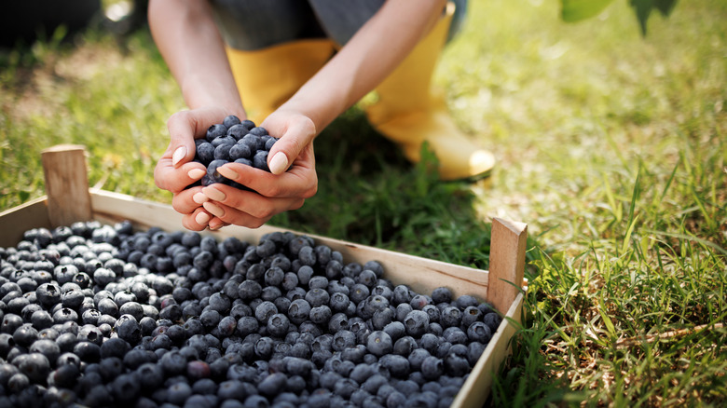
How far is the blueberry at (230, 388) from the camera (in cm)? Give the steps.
Edge pixels: (217, 391), (246, 391)
Real size ≈ 2.0 cm
Apparent size = 246 - 217 = 29 px
Focal length ≈ 1140 px
Depth = focal length × real size / apparent size = 1140 × 2.0 / 29 = 78.6 cm
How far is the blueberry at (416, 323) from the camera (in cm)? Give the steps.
Edge pixels: (416, 310), (416, 336)
Real size ≈ 2.0 cm
Apparent size = 336 - 310 = 26 px
Depth = focal length × real size / apparent size = 1140 × 2.0 / 26 = 87.7 cm
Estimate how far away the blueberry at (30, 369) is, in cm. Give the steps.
Edge pixels: (13, 364), (50, 364)
Real size ≈ 2.5 cm
Apparent size = 50 - 13 = 37 px
Depth = focal length × real size / apparent size = 1140 × 2.5 / 37 = 77.0 cm
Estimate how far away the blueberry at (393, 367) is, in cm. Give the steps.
Edge pixels: (379, 362), (409, 362)
Real size ≈ 2.2 cm
Apparent size = 409 - 379 = 30 px
Depth = focal length × real size / apparent size = 1140 × 2.2 / 30 = 83.6 cm
